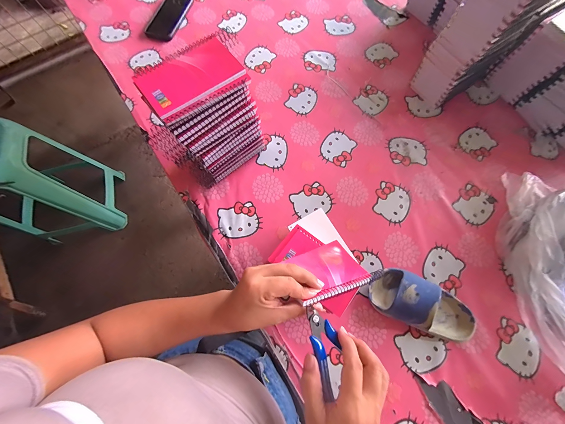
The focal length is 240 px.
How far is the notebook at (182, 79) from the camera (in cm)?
32.3
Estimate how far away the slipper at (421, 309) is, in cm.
40.0
